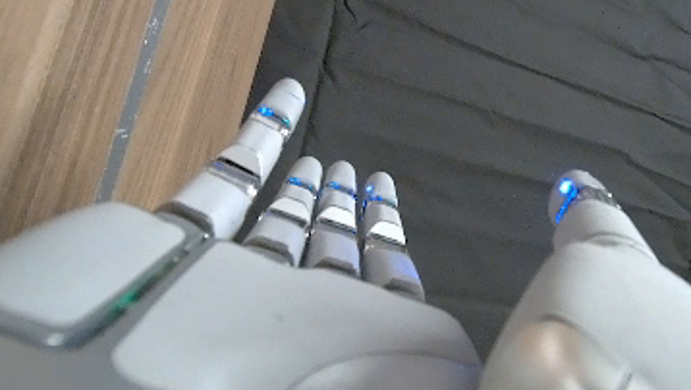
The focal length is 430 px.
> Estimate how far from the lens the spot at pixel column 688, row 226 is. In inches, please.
28.4 inches
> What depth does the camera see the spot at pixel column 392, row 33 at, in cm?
64.5 centimeters
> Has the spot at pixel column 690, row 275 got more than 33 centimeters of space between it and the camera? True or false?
true
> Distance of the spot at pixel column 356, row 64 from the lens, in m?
0.638 meters
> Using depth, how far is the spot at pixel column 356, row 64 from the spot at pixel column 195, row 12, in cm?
34.6 centimeters
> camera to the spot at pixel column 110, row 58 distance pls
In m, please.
0.240 meters
